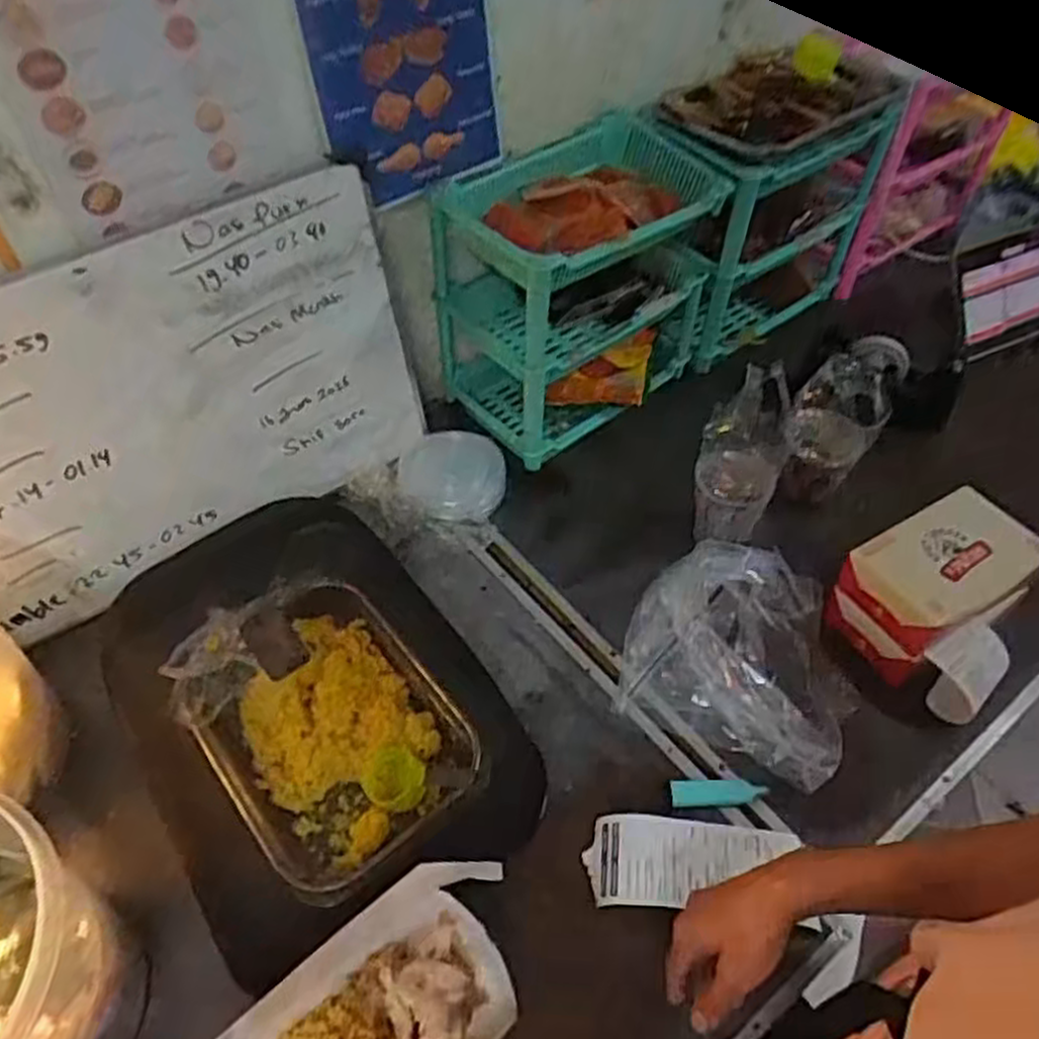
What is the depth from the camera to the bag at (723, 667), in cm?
84.0
